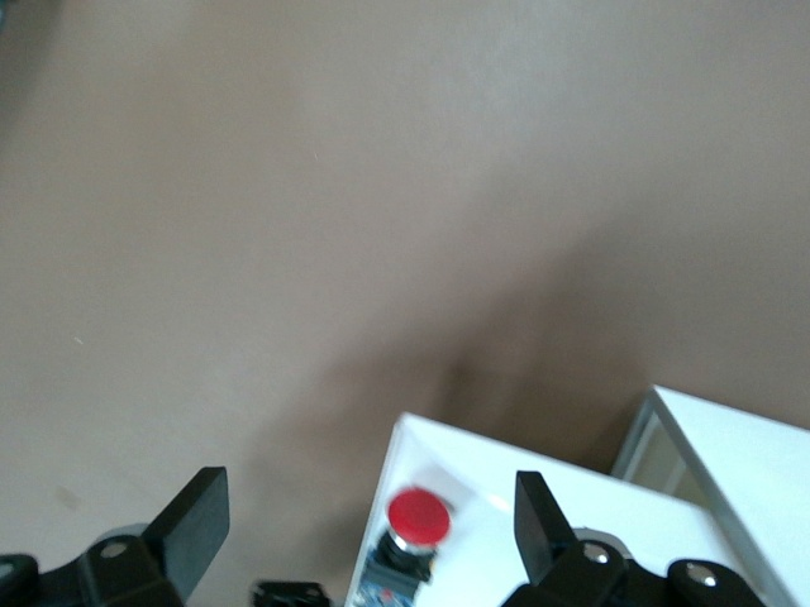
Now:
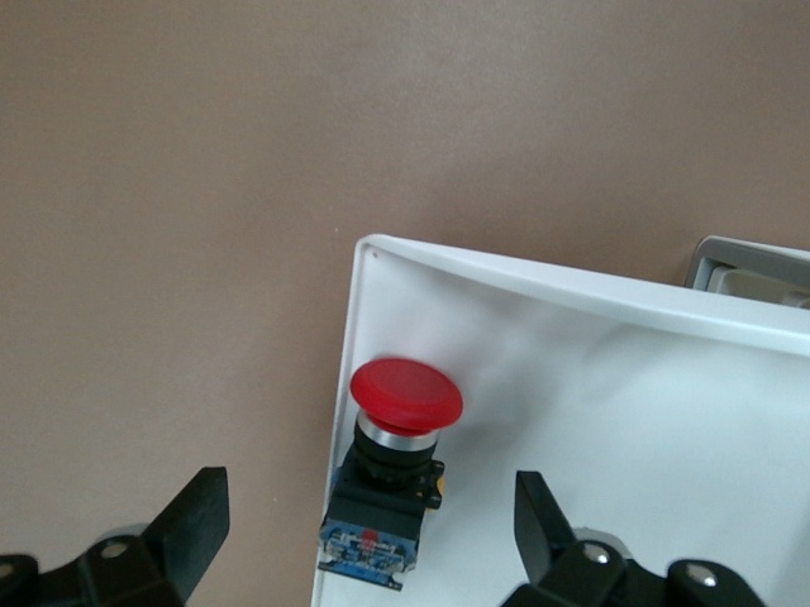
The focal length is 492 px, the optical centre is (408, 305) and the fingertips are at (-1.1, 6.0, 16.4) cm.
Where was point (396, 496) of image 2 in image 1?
[405, 574]
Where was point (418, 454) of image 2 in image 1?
[420, 556]
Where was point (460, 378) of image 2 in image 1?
[451, 508]
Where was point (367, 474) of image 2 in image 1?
[389, 560]
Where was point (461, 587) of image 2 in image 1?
out of view
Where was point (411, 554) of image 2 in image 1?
[409, 605]
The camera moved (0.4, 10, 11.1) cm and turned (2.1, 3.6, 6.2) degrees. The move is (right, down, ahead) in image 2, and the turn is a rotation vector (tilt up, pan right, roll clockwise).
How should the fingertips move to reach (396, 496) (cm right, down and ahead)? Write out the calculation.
In image 1: (405, 574)
Lens distortion: small
With the camera's turn undone = (405, 574) rotated by (-2.1, -3.6, -6.2) degrees = (404, 598)
Parallax in y = 598 − 496 = 102 px
Pixels from centre = 598 − 305 = 293 px
Depth = (focal length × move down − pixels from centre × move ahead) / parallax = (492 × 10 − 293 × 11.1) / 102 = (4920 − 3252.3) / 102 = 1667.7 / 102 = 16.4 cm
Right of the camera = (x − centre x) × depth / focal length = (396 − 408) × 16.4 / 492 = -0.4 cm
Down from the camera = (y − centre y) × depth / focal length = (496 − 305) × 16.4 / 492 = 6.4 cm
Offset = (right, down, depth) − fingertips = (-0.4, 6.4, 16.4) − (-1.1, 6.0, 16.4) = (0.7, 0.4, 0.0) cm
Between the fingers? yes
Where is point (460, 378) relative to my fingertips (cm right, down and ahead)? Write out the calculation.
In image 1: (451, 508)
Lens distortion: small
With the camera's turn undone = (451, 508) rotated by (-2.1, -3.6, -6.2) degrees = (443, 524)
Parallax in y = 524 − 378 = 146 px
Pixels from centre = 524 − 305 = 219 px
Depth = (focal length × move down − pixels from centre × move ahead) / parallax = (492 × 10 − 219 × 11.1) / 146 = (4920 − 2430.9) / 146 = 2489.1 / 146 = 17.0 cm
Right of the camera = (x − centre x) × depth / focal length = (460 − 408) × 17.0 / 492 = 1.8 cm
Down from the camera = (y − centre y) × depth / focal length = (378 − 305) × 17.0 / 492 = 2.5 cm
Offset = (right, down, depth) − fingertips = (1.8, 2.5, 17.0) − (-1.1, 6.0, 16.4) = (2.9, -3.5, 0.6) cm
Between the fingers? no
